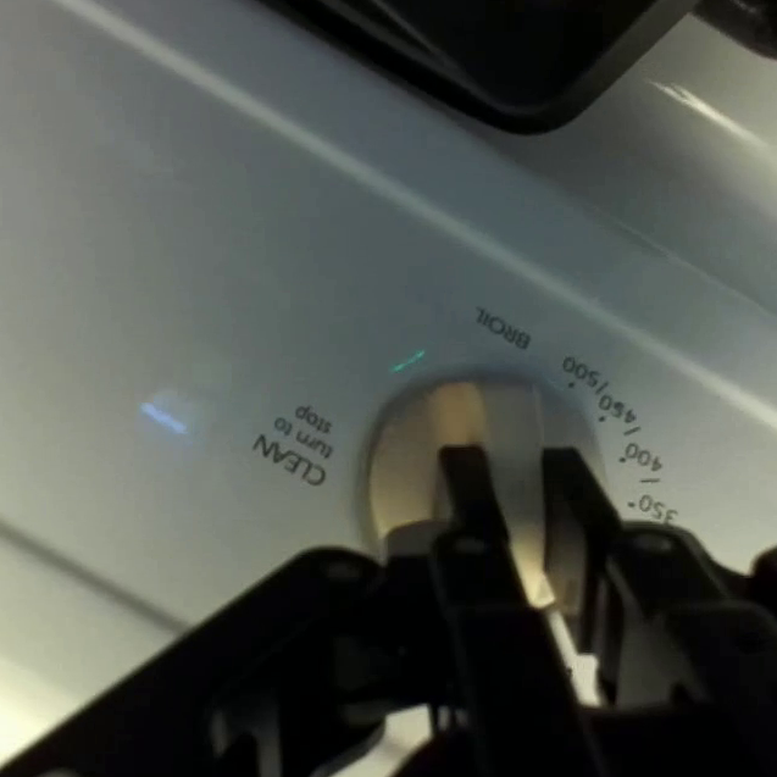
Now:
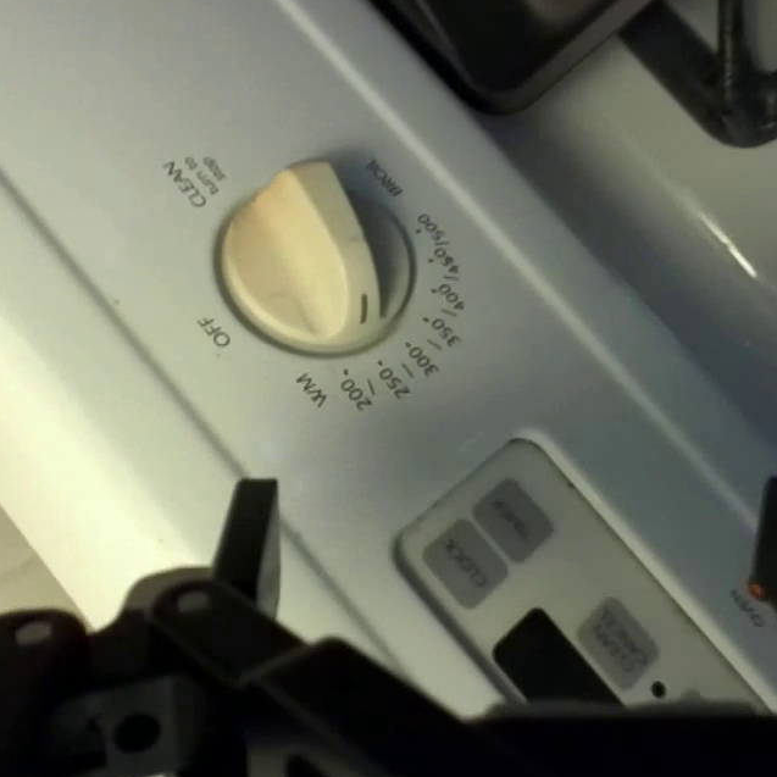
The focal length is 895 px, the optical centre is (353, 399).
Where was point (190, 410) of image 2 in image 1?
hidden
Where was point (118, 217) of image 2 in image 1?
[235, 550]
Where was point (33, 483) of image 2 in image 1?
out of view
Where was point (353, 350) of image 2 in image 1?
hidden
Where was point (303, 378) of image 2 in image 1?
hidden
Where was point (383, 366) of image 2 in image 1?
hidden
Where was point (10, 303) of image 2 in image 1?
hidden
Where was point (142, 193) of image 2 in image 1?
[246, 500]
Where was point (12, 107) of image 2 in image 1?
[30, 455]
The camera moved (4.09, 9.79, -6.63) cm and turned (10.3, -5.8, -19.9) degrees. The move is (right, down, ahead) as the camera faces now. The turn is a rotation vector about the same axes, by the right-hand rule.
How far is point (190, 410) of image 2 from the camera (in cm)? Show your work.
In image 1: hidden, so can't triangulate
Estimated depth: about 21.6 cm
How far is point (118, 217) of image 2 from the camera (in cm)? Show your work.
In image 1: (235, 550)
Lens distortion: small
With the camera's turn undone = (235, 550) rotated by (-10.3, 5.8, 19.9) degrees = (248, 680)
Shift in y = 680 - 217 = 463 px
Pixels from centre = 680 - 399 = 281 px
Depth = (focal length * move down - pixels from centre * move ahead) / shift = (895 * 9.79 - 281 * (-6.63)) / 463 = (8762.05 - (-1863.03)) / 463 = 10625.08 / 463 = 22.9 cm
